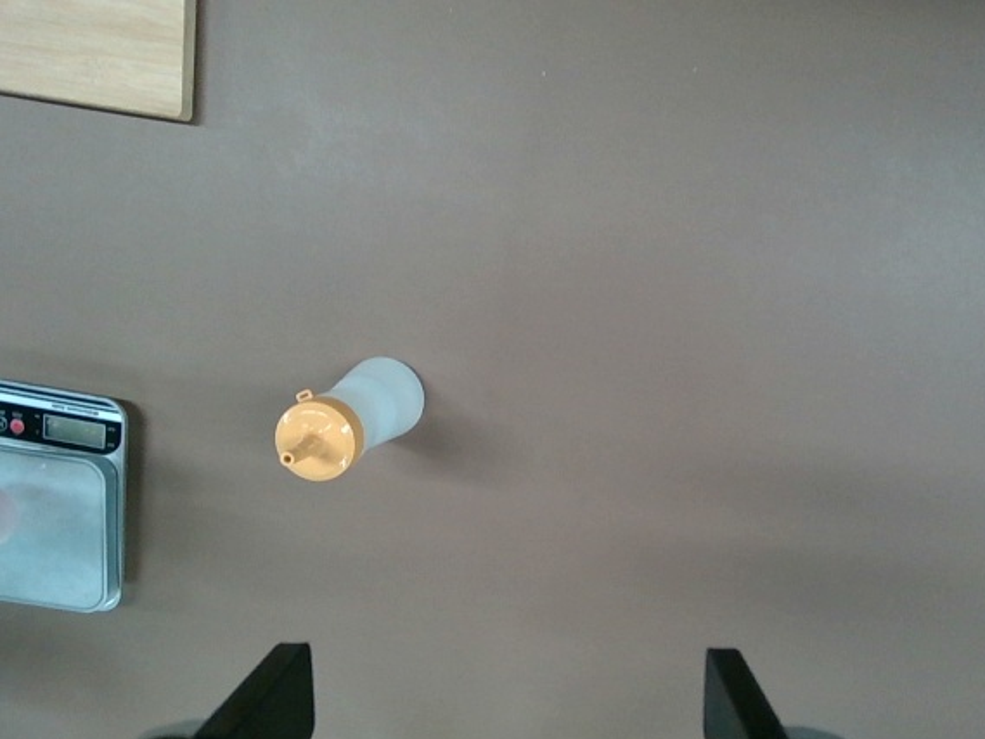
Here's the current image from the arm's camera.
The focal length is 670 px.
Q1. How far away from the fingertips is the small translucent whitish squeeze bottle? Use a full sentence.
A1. The Euclidean distance from the gripper fingertips to the small translucent whitish squeeze bottle is 34.9 cm.

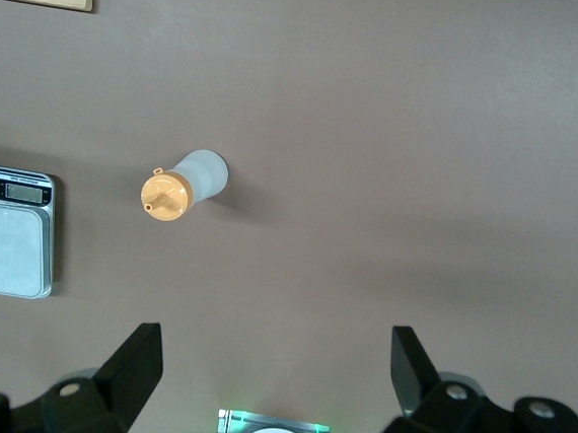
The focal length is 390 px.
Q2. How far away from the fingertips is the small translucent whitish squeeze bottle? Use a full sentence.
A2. The Euclidean distance from the gripper fingertips to the small translucent whitish squeeze bottle is 35.8 cm.

